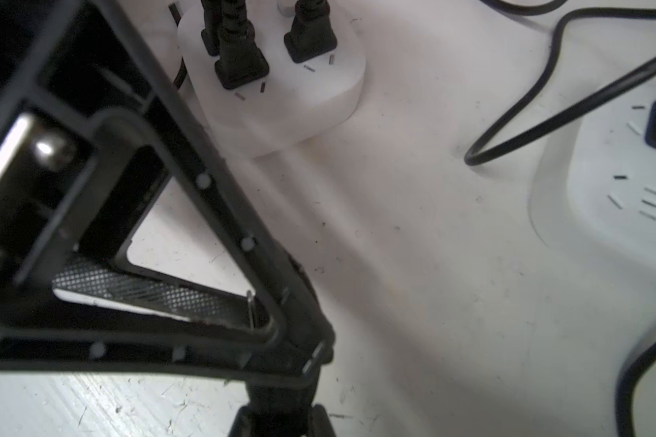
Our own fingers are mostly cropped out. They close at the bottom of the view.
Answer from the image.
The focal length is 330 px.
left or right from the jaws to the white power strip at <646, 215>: right
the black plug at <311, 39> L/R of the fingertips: right
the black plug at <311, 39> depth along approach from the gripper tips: 13.9 centimeters
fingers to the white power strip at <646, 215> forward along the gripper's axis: 7.8 centimeters
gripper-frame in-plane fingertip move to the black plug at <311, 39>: right: 1.4 centimeters / up: 9.6 centimeters
